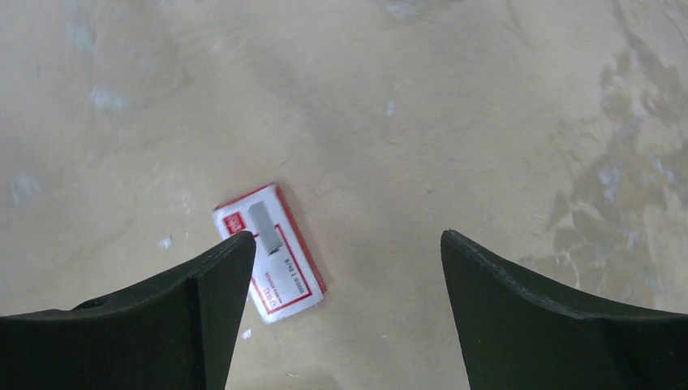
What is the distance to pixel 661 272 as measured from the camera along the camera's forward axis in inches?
8.43

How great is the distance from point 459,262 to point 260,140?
0.131 m

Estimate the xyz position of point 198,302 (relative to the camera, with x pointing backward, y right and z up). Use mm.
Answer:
(-95, -41, -27)

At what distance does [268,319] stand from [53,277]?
0.130 metres

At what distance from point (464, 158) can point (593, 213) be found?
86mm

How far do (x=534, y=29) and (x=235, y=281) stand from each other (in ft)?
0.693

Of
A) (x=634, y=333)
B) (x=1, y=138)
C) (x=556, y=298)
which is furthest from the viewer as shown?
(x=1, y=138)

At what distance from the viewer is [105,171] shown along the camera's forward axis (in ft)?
0.655

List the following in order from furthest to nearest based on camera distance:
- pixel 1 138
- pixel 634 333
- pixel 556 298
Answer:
pixel 1 138, pixel 556 298, pixel 634 333

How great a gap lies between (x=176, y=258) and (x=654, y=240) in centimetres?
28.7

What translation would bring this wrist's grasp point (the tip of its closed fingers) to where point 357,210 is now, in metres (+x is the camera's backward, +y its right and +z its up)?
(-0.056, 0.005, 0.010)

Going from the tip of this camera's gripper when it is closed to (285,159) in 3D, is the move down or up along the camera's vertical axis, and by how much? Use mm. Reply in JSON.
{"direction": "up", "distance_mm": 39}

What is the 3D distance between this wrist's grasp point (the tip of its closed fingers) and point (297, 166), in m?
0.070

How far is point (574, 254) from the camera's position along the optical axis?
0.694 ft

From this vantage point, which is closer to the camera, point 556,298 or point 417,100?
point 556,298

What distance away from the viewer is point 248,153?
0.661ft

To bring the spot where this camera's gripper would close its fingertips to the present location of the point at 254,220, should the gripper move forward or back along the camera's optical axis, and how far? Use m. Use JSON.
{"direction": "forward", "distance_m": 0.040}

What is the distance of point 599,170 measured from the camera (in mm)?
209

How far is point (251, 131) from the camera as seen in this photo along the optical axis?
20.1 centimetres

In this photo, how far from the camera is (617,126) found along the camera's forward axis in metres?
0.208

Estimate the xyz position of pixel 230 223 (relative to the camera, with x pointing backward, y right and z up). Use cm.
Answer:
(-18.9, -6.4, -1.2)

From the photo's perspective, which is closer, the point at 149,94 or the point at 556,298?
the point at 556,298

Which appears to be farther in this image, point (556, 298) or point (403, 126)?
point (403, 126)

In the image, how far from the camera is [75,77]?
196mm

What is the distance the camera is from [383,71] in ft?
0.662

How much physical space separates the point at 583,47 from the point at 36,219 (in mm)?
334

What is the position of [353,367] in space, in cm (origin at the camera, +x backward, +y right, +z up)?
(-21.0, 0.2, -10.0)
